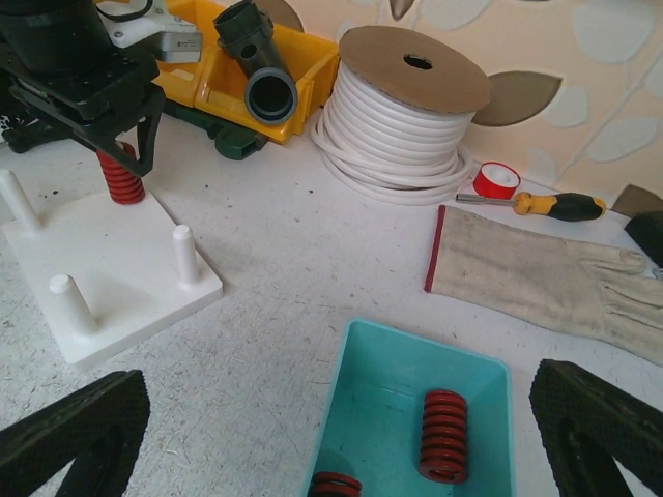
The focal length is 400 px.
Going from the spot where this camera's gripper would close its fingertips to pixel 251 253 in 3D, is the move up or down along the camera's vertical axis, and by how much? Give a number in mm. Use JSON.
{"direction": "up", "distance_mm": 27}

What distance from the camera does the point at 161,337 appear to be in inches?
11.91

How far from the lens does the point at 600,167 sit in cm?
51.3

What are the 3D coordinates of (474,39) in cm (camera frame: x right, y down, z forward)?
(17.4, -24.6, 47.5)

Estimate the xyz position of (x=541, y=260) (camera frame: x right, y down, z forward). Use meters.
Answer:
(0.217, 0.014, 0.408)

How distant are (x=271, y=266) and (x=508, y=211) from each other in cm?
29.4

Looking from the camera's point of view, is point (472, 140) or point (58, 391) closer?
point (58, 391)

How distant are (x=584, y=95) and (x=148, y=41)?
47.0 centimetres

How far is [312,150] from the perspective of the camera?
1.626ft

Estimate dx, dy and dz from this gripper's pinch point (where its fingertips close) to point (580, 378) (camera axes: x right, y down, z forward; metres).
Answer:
(0.048, -0.007, -0.018)

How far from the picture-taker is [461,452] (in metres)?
0.255

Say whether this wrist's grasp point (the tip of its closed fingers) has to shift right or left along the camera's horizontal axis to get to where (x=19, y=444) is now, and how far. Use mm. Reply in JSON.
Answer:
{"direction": "left", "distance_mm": 48}

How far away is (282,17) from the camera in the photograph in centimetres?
54.1

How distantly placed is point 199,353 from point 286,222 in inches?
6.27

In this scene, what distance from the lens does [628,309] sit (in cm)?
37.3

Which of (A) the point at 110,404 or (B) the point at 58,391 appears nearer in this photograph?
(A) the point at 110,404

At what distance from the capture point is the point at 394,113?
395 millimetres

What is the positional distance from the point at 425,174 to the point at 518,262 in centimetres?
13.4

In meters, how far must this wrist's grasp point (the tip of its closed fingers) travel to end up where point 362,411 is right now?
0.212

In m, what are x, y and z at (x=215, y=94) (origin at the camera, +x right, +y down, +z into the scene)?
(-0.130, -0.176, 0.464)

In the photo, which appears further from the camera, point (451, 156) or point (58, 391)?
point (451, 156)

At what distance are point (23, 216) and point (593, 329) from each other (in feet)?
1.597

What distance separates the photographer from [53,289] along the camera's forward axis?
0.240 meters

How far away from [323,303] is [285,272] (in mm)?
46

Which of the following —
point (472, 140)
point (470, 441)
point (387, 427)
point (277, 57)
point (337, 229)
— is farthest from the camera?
point (472, 140)

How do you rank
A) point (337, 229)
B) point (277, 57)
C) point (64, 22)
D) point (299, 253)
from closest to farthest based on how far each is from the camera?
point (64, 22) → point (299, 253) → point (337, 229) → point (277, 57)

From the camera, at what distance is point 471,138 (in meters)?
0.551
